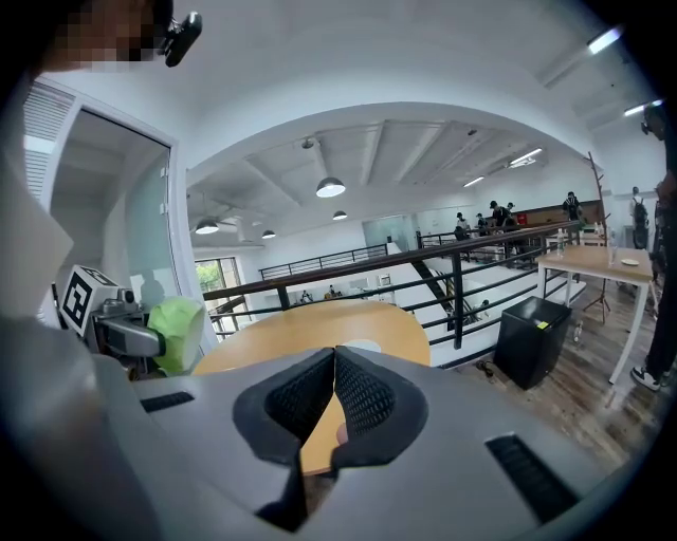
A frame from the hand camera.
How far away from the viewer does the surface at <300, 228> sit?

Roughly 23.0 feet.

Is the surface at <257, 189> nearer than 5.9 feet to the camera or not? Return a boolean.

False

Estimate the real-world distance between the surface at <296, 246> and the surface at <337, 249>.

I get 6.2 feet.

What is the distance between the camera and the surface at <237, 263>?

Somewhere near 20.3 feet.

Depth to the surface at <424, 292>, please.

The depth is 12.6 feet.

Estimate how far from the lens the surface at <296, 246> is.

Roughly 23.1 feet.

